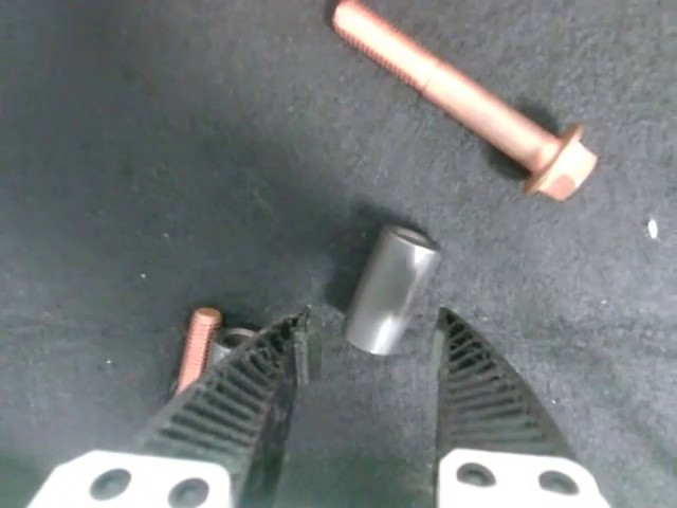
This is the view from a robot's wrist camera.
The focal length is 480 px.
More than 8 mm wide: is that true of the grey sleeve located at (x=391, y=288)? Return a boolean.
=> true
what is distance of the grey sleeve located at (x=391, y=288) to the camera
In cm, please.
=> Somewhere near 13.5 cm.
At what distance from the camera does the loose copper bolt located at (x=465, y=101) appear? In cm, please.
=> The depth is 11.7 cm.
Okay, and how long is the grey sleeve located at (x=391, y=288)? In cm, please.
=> Estimated 3.8 cm.
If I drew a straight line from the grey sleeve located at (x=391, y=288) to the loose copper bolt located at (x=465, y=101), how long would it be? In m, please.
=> About 0.053 m, straight-line.
